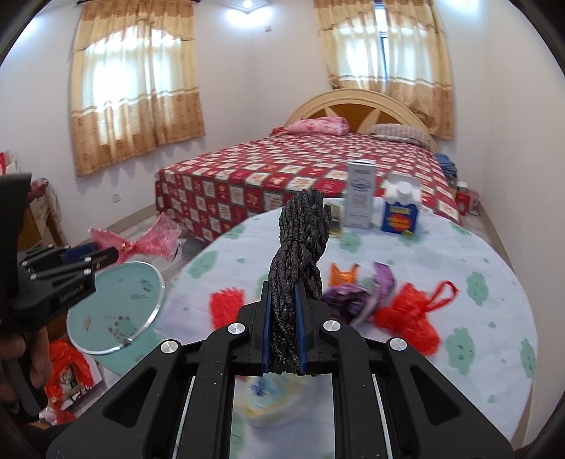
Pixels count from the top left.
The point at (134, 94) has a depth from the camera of 145.1cm.
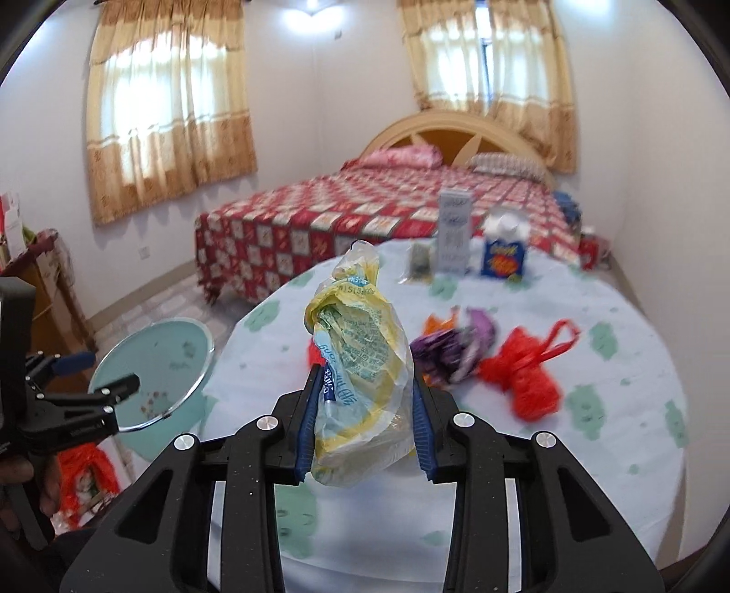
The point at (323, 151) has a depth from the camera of 294.9cm.
